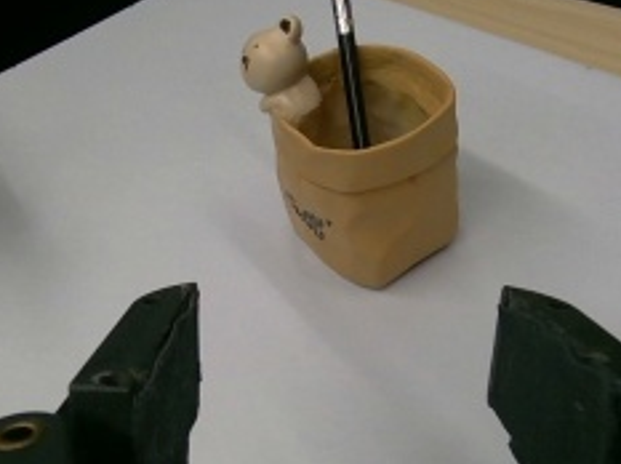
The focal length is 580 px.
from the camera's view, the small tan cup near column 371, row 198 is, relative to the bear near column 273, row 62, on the right.
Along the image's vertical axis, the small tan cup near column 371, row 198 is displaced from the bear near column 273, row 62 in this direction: down.
